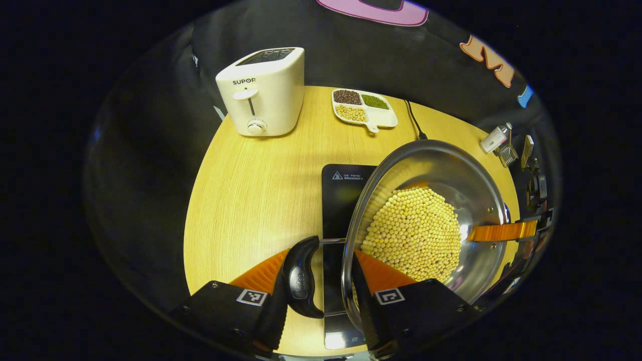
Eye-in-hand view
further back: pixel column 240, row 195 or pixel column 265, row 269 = pixel column 240, row 195
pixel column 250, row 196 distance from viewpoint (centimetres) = 22.8
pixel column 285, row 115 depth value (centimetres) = 23.6
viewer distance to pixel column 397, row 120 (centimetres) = 35.1
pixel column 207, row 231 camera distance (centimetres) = 19.2
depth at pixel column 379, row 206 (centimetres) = 18.1
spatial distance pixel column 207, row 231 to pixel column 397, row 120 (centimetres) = 48.6
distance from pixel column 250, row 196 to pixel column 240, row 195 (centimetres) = 1.7
